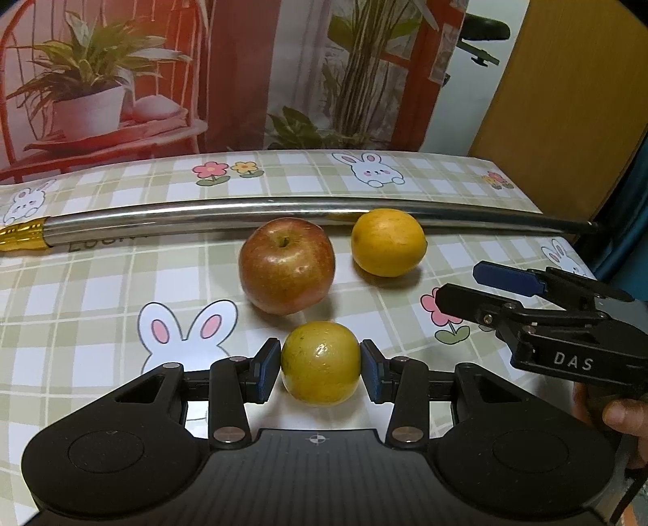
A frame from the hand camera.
Prompt: Which one is more distant from the lens: the spot at [230, 179] or the spot at [74, 356]? Reply in plain English.
Response: Between the spot at [230, 179] and the spot at [74, 356], the more distant from the lens is the spot at [230, 179].

Prompt: Which one is more distant from the lens: the spot at [233, 92] or the spot at [179, 330]? Reply in plain English.
Response: Between the spot at [233, 92] and the spot at [179, 330], the more distant from the lens is the spot at [233, 92].

Prompt: Which one is more distant from the lens: the spot at [183, 88] or the spot at [238, 417]? Reply in plain English.
Response: Between the spot at [183, 88] and the spot at [238, 417], the more distant from the lens is the spot at [183, 88].

Prompt: What's the distance from my viewpoint to the spot at [249, 215] in millimeters? Reply in plain English.
Response: From where the picture was taken, the spot at [249, 215] is about 245 mm away.

